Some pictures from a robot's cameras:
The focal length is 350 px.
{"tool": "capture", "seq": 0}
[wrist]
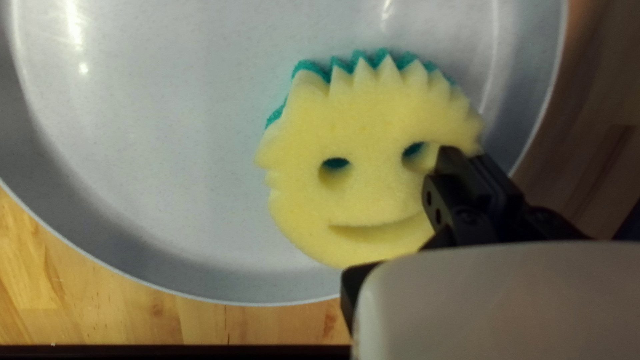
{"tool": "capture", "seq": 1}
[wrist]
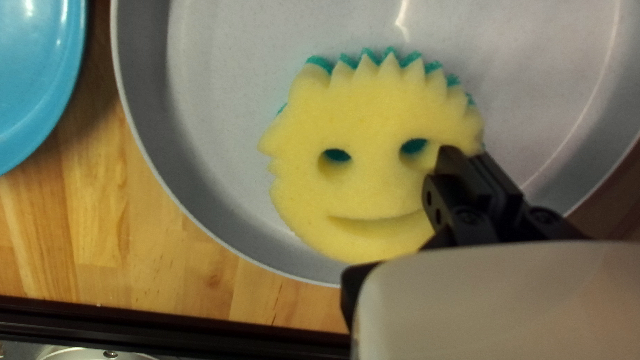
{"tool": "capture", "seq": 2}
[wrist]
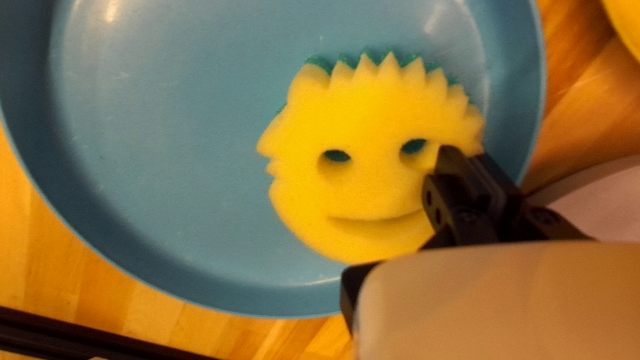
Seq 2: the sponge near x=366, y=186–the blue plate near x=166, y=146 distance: 112 millimeters
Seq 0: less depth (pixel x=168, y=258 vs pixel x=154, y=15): pixel x=154, y=15
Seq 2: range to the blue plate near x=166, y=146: 194 millimeters
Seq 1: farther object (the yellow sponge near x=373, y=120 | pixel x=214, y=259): pixel x=214, y=259
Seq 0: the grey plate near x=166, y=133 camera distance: 176 millimeters
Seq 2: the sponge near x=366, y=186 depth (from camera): 160 millimeters
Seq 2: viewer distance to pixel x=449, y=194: 129 millimeters
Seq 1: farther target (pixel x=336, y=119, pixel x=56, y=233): pixel x=56, y=233
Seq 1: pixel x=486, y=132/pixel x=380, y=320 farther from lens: pixel x=486, y=132
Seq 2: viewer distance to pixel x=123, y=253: 212 millimeters
